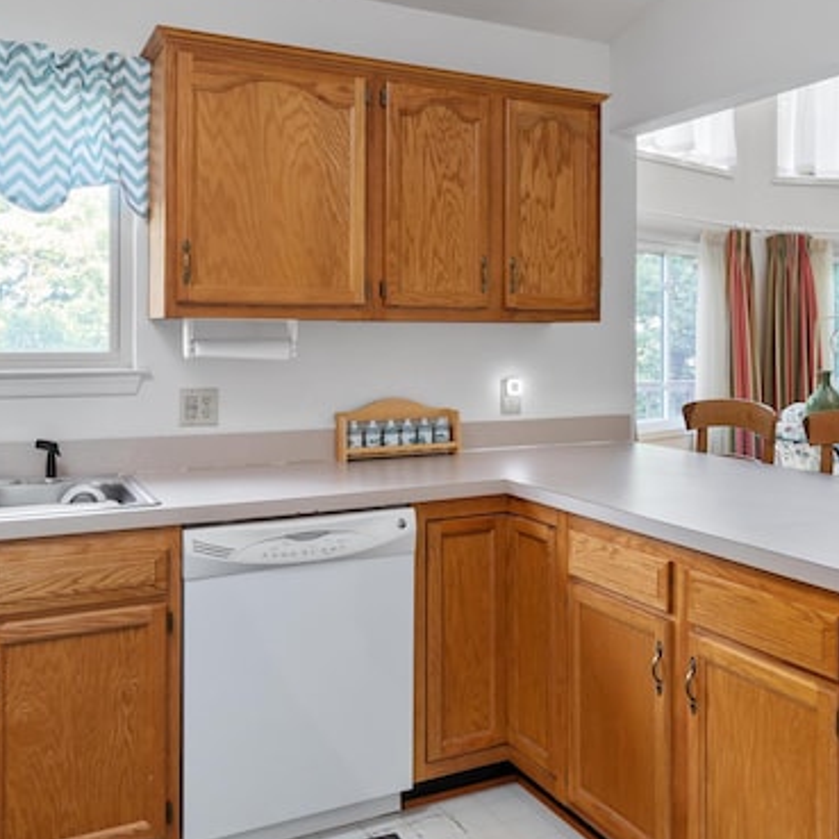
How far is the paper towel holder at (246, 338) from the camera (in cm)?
273.4
